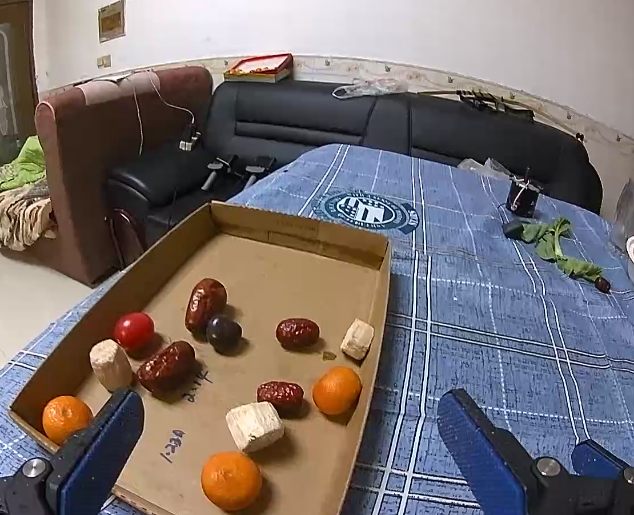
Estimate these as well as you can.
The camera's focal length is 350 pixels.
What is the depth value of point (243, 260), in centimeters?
34.7 cm.

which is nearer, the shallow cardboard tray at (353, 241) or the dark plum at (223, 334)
The dark plum.

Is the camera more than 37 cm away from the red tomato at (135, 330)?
No.

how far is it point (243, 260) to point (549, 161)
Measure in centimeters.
136.4 cm.

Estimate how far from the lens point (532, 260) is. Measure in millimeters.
412 mm.

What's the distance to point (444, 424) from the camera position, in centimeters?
10.0 cm.

